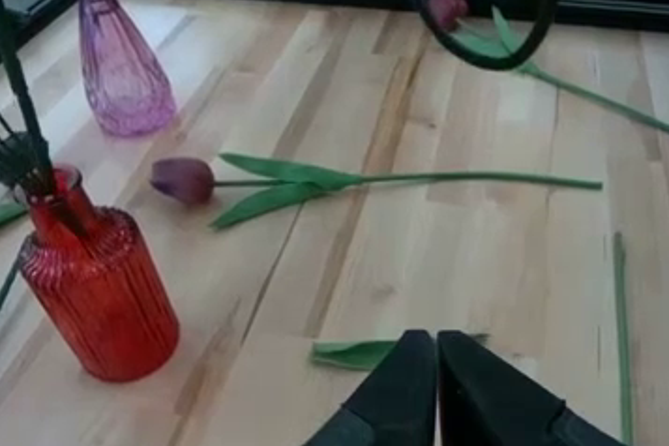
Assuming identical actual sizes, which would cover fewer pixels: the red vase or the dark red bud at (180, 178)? the dark red bud
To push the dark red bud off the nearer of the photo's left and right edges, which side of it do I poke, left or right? right
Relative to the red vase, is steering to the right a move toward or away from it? away from
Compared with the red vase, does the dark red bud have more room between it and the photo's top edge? no
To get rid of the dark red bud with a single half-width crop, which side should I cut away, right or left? left
